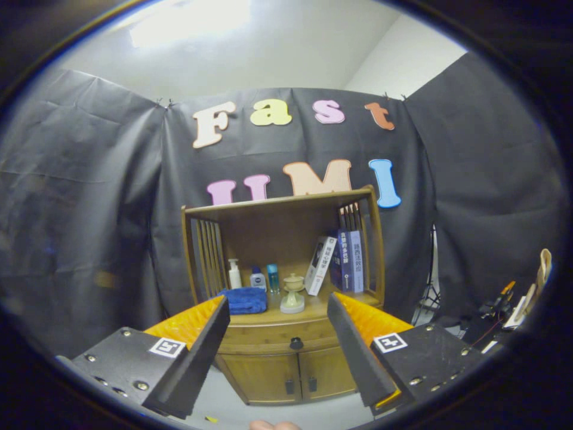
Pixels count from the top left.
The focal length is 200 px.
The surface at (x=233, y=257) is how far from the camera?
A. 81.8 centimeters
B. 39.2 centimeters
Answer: A
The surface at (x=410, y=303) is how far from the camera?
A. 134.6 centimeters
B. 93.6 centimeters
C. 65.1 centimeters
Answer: B
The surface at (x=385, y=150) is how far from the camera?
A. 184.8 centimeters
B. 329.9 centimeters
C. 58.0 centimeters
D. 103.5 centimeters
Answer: D
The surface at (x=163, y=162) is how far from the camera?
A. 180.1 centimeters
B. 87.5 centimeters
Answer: B
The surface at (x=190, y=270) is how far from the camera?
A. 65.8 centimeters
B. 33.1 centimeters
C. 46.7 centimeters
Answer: C
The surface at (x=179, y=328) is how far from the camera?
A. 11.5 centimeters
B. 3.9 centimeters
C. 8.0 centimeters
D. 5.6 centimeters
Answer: C
